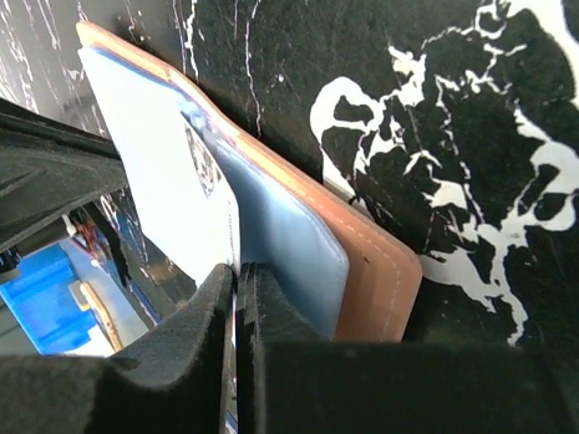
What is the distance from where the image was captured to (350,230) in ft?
0.361

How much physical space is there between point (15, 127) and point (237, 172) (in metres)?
0.116

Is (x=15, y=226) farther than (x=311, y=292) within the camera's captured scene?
Yes

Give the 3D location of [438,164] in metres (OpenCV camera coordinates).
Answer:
(0.026, -0.009, 0.086)

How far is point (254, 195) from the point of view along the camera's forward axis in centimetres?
13.1

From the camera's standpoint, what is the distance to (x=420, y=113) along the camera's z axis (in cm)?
8.4

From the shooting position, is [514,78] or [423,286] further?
[423,286]

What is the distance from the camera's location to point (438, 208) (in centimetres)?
9.1

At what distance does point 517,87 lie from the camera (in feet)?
0.226

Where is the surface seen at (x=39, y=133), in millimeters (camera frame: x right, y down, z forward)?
(-103, -34, 197)

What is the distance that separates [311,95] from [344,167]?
0.055ft

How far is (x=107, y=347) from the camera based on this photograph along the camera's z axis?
3.054 ft

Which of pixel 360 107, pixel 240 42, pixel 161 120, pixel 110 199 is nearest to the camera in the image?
pixel 360 107

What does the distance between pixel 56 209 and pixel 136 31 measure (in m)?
0.093

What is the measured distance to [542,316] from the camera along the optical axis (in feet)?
0.274

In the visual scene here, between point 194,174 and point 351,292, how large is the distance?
63 mm

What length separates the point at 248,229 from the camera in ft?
0.457

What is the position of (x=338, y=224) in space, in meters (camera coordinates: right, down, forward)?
(0.011, 0.002, 0.113)

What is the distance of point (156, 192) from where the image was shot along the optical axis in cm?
18.8

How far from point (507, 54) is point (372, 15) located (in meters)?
0.024

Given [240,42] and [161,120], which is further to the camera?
[161,120]

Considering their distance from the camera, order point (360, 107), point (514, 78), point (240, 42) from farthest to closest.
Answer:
point (240, 42) > point (360, 107) > point (514, 78)

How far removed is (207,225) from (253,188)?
3.7 centimetres
